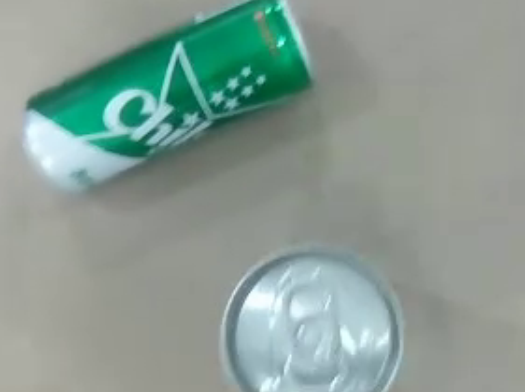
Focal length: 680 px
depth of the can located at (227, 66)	28.7 cm.
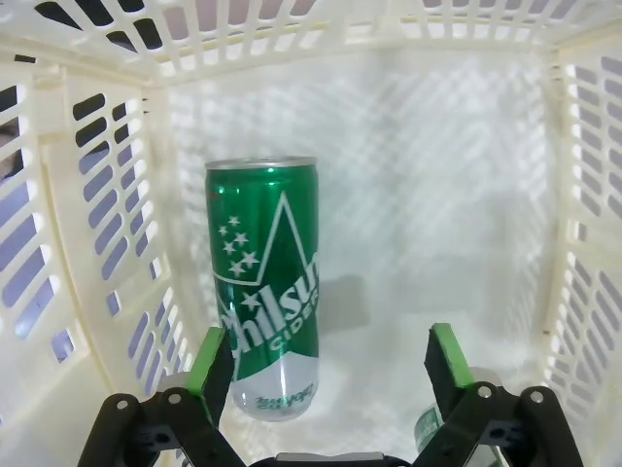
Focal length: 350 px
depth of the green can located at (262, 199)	13.3 cm.
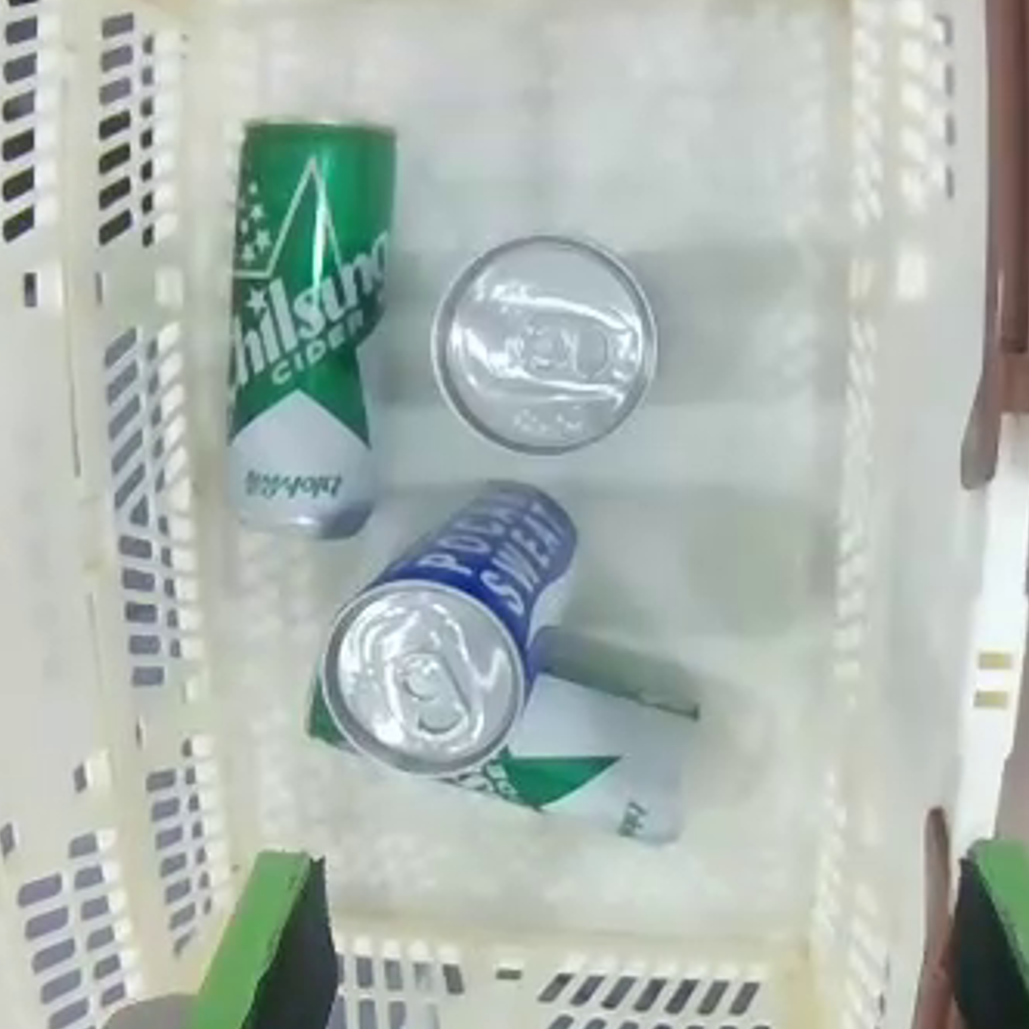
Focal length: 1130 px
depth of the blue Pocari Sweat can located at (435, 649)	26.5 cm.
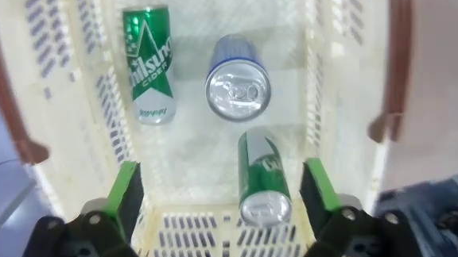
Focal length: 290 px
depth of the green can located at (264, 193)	25.2 cm.
